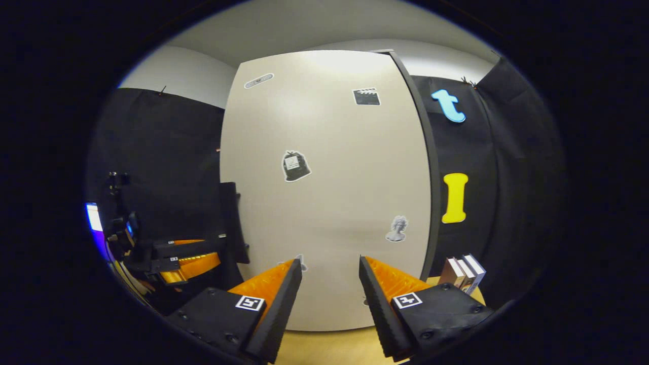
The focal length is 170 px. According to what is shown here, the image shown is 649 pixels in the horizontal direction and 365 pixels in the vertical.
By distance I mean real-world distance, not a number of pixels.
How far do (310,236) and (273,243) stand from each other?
0.069m

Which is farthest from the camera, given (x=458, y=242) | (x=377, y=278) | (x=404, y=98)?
(x=458, y=242)

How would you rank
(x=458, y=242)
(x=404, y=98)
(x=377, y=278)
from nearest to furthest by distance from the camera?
(x=377, y=278)
(x=404, y=98)
(x=458, y=242)

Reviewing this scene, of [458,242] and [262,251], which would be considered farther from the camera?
[458,242]

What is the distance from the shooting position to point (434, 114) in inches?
23.69

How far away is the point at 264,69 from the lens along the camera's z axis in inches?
9.78

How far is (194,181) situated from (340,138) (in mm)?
969

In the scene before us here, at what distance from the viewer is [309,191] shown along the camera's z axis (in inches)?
8.97

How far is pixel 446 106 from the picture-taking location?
0.572m

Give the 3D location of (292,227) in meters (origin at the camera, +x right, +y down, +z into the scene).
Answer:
(-0.050, 0.070, 0.235)

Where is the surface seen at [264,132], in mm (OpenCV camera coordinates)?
(-102, -102, 243)

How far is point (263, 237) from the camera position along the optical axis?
246 mm

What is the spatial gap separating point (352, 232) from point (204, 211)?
0.970 m

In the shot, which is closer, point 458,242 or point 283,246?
point 283,246

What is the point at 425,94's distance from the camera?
0.619m

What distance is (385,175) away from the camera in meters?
0.205

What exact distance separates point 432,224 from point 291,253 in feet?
0.721

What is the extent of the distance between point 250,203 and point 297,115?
0.180m

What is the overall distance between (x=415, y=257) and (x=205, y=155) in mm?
1176

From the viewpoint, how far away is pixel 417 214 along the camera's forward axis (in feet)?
0.640

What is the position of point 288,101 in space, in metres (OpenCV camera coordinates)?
(-0.062, -0.163, 0.234)

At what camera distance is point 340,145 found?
21.7cm

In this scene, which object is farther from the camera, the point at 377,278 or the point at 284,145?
the point at 284,145
